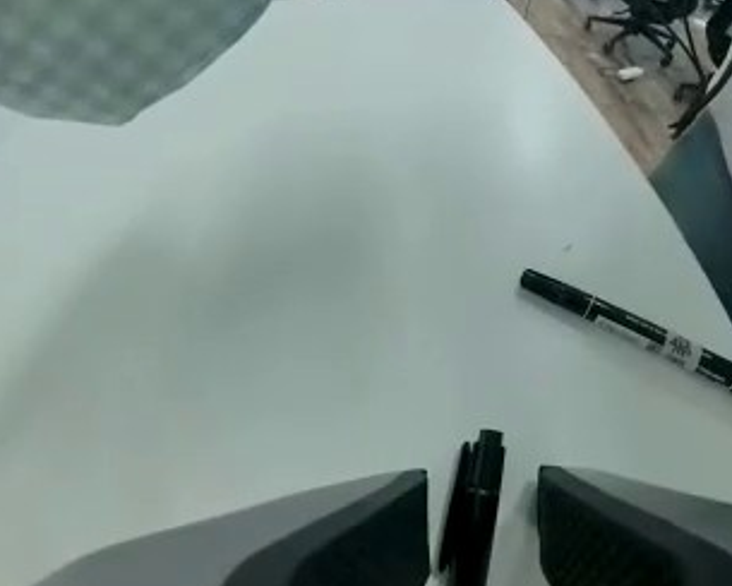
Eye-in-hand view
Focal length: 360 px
In camera coordinates, the surface at (656, 111) has a depth of 103.9cm.
The segment joining the surface at (714, 354) and the surface at (301, 414) has a length of 17.1cm.
The surface at (385, 507) lies at roughly 8.2cm from the camera.
Of the surface at (577, 10) and the surface at (301, 414), the one with the larger depth is the surface at (577, 10).
Measured from the camera, the surface at (714, 354) is 10.1cm away.
